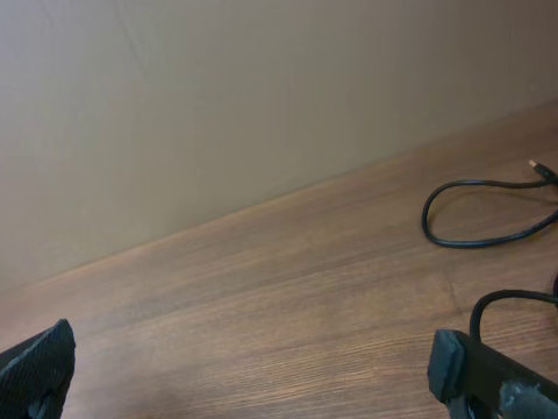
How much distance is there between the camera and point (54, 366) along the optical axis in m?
0.08

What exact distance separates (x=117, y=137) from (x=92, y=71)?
10.7cm

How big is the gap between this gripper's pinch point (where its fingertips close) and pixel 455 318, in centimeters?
26.3

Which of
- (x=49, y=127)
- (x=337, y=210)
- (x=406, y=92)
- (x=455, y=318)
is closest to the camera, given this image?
(x=455, y=318)

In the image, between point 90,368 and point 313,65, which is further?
point 313,65

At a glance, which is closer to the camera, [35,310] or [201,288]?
[201,288]

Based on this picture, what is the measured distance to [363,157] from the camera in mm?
611

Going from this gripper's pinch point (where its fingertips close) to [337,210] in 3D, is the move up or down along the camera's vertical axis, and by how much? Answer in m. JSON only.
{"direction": "up", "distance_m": 0.034}

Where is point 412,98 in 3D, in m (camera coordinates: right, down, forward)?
(0.196, -0.164, 0.566)

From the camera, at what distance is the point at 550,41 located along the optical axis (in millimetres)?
523

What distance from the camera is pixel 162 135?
0.60 metres

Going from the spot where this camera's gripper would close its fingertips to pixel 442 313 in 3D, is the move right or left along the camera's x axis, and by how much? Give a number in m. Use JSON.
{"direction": "right", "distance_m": 0.139}

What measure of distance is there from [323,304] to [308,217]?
0.18 m

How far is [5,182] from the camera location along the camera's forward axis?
652 mm

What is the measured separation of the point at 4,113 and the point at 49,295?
327 mm

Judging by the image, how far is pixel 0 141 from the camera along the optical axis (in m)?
0.61

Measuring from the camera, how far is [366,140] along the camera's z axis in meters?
0.60

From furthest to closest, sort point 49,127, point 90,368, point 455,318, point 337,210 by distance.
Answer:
1. point 49,127
2. point 337,210
3. point 90,368
4. point 455,318

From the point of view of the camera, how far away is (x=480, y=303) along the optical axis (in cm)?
30.8

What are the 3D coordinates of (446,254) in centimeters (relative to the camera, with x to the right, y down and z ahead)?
(16.2, 4.3, 37.3)

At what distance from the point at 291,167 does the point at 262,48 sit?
187 mm

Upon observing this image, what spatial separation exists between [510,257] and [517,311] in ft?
0.20

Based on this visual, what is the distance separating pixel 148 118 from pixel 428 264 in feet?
1.51

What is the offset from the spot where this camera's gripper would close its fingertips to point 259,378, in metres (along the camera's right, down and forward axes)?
(-0.011, 0.113, 0.232)

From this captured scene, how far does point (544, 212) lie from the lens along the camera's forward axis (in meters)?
0.37

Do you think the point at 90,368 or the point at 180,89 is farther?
the point at 180,89

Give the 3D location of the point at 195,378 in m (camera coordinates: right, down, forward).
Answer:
(-0.079, 0.162, 0.355)
